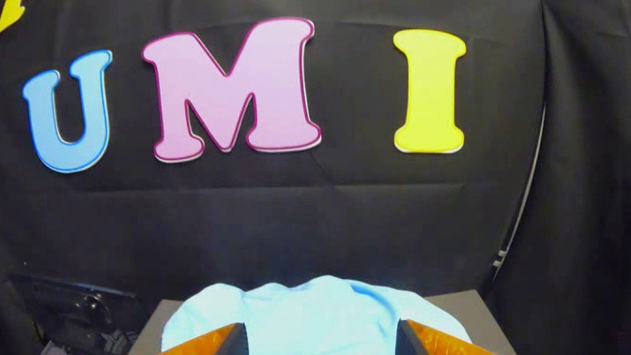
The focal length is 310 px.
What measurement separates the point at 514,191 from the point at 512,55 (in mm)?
379

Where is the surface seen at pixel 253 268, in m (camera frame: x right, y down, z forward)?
(-0.147, 0.240, 0.677)

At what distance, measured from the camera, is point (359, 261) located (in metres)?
0.686

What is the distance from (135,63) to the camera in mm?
542

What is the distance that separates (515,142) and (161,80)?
80.3 centimetres

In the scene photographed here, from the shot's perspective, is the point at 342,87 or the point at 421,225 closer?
the point at 342,87

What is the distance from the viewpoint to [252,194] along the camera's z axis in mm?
633

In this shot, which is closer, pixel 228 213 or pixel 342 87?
pixel 342 87

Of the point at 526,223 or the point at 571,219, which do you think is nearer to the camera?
the point at 571,219

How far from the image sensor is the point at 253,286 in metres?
0.690

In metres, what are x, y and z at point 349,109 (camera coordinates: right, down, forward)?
(0.066, -0.155, 0.591)

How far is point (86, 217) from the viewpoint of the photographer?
0.627 meters

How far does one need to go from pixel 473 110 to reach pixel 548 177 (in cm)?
26.5

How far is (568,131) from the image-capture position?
514mm

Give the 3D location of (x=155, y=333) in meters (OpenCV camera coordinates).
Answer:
(-0.177, 0.190, 0.260)

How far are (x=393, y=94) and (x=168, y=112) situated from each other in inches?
18.20

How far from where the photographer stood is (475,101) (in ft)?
1.923

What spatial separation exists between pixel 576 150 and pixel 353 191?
0.528 meters

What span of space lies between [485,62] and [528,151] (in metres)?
0.268

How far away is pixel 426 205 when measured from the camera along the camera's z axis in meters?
0.653

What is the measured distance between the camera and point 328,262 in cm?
68.1
